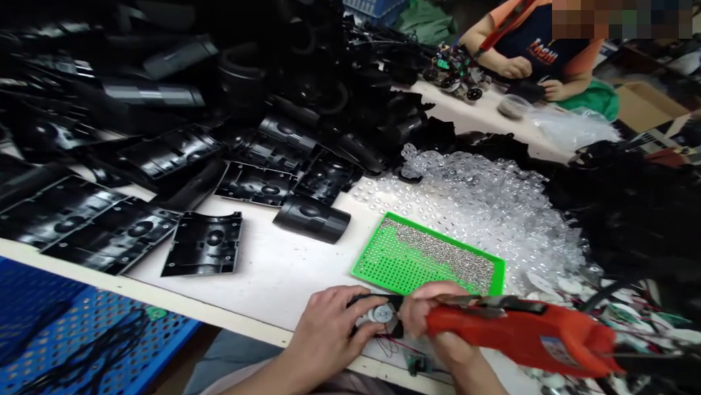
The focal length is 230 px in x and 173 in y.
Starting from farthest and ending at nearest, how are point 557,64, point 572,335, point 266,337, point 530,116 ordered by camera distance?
point 557,64
point 530,116
point 266,337
point 572,335

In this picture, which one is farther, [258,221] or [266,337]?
[258,221]

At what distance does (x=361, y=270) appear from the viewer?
357mm

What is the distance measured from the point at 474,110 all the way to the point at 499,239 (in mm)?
591

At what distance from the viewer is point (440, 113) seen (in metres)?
0.670

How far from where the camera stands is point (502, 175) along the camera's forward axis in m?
0.452

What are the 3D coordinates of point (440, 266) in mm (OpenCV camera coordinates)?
(155, 157, 384)

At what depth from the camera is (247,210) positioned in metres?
0.372

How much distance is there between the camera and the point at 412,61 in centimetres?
70.1

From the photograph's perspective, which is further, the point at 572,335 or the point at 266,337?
the point at 266,337

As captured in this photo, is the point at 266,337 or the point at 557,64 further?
the point at 557,64

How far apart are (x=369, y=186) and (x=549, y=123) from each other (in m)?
0.777

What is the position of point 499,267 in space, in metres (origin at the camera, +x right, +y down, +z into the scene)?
(0.270, 0.167, 0.397)

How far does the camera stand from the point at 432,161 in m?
0.465

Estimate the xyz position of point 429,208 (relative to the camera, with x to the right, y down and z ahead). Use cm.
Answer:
(16.5, 3.1, 46.3)

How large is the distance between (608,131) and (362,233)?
3.370 ft

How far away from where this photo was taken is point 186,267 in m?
0.301

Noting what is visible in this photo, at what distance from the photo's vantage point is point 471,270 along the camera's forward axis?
1.289 feet

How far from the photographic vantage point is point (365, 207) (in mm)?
430

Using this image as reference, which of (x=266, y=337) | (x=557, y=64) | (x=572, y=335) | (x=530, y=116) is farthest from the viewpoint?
(x=557, y=64)

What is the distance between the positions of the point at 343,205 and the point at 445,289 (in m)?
0.260

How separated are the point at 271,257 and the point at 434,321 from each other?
0.808 ft

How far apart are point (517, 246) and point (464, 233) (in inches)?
4.67
